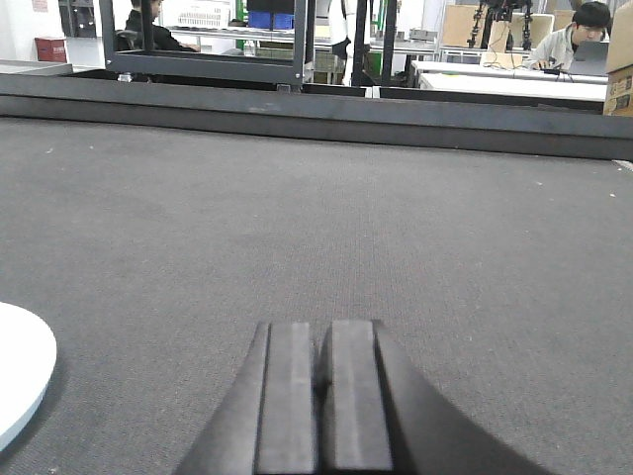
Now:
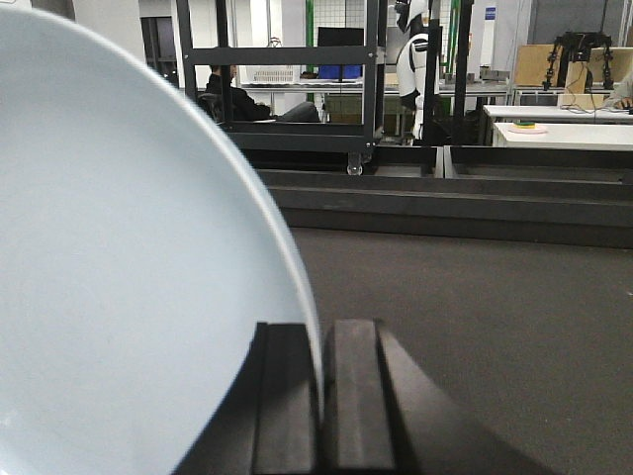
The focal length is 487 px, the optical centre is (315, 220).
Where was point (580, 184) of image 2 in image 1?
[498, 103]
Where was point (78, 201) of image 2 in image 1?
out of view
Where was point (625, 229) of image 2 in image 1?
[537, 135]
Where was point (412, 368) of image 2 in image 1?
on the gripper
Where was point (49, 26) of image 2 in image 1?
out of view
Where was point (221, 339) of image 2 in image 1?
out of view
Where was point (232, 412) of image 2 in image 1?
on the gripper
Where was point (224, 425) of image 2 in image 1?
on the gripper
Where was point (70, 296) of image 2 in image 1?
out of view
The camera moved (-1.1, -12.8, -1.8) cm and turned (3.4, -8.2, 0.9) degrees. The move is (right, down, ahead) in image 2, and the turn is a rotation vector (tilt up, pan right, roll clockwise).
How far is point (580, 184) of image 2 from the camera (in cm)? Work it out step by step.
Same point in image 1: (498, 103)
Lens distortion: small
Without the rotation = (498, 103) rotated by (-3.4, 8.2, -0.9) degrees = (578, 123)
Shift in y = 123 − 184 = -61 px
Pixels from centre = 123 − 220 = -97 px
Depth = (focal length × move down − pixels from centre × move ahead) ÷ shift = (487 × (-12.8) − (-97) × (-1.8)) ÷ (-61) = (-6233.6 − 174.6) ÷ (-61) = -6408.2 ÷ (-61) = 105.1 cm
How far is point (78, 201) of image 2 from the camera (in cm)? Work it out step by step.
Same point in image 1: out of view, so can't triangulate
Estimated depth ≈ 14.3 cm
